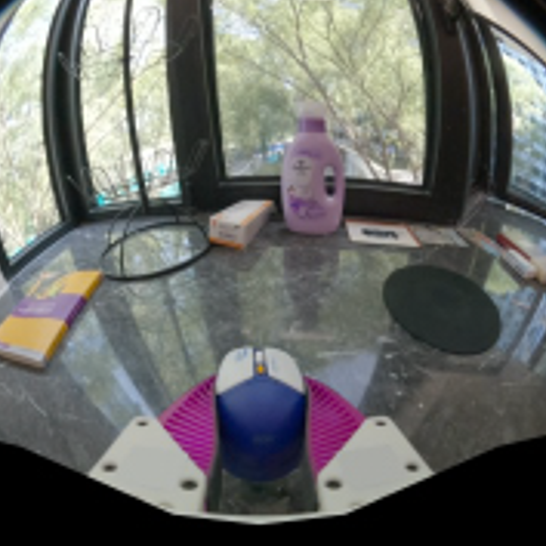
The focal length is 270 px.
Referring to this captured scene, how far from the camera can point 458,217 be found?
0.604 metres

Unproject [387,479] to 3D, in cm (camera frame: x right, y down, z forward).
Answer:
(3.8, 6.5, 6.0)

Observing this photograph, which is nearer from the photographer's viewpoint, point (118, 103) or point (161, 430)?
point (161, 430)

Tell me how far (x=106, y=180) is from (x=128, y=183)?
3.70 inches

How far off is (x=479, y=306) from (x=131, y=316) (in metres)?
0.545

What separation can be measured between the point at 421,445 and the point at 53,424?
0.384 m

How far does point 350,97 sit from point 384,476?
2.274 feet

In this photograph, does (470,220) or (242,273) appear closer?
(242,273)

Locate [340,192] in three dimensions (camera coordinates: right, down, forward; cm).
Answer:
(14.1, -16.6, 53.1)

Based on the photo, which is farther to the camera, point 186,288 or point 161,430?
point 186,288

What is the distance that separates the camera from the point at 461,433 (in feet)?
0.583

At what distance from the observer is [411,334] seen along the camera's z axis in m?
0.307

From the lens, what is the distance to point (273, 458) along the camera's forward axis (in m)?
0.111

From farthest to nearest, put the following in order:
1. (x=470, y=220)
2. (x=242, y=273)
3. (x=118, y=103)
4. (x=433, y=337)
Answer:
(x=470, y=220)
(x=118, y=103)
(x=242, y=273)
(x=433, y=337)

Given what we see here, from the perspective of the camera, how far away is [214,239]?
0.519 metres

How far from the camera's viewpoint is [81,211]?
739mm

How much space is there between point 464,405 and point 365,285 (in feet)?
0.787

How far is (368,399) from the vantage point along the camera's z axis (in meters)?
0.236

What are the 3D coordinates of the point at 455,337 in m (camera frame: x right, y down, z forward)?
(0.244, 0.083, 0.290)

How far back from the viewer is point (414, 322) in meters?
0.324

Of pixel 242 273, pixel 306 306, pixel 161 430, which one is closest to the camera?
pixel 161 430

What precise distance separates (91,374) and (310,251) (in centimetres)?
41.5

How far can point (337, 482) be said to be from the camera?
6.4 cm
